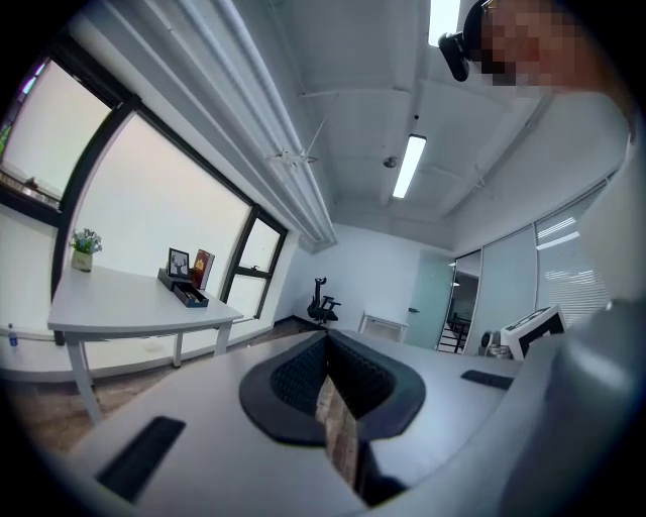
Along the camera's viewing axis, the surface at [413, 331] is two hundred seventy centimetres out.
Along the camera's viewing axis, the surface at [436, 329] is two hundred fifty-nine centimetres out.
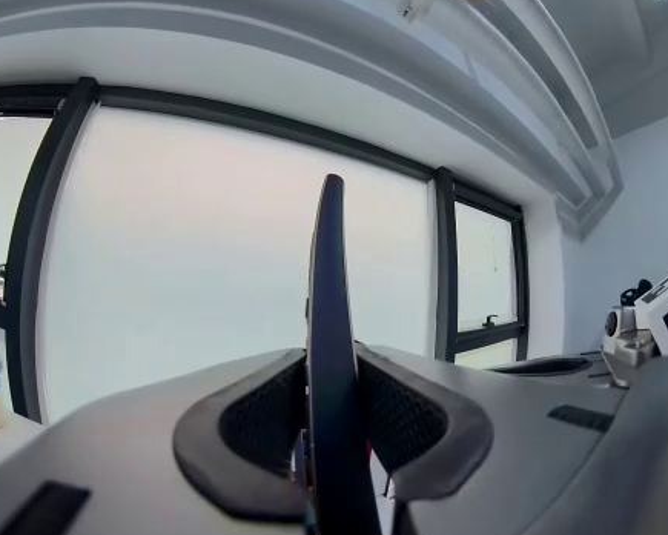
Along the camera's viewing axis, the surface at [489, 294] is one hundred twenty-nine centimetres out.
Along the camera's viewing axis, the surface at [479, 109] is eighty-eight centimetres out.
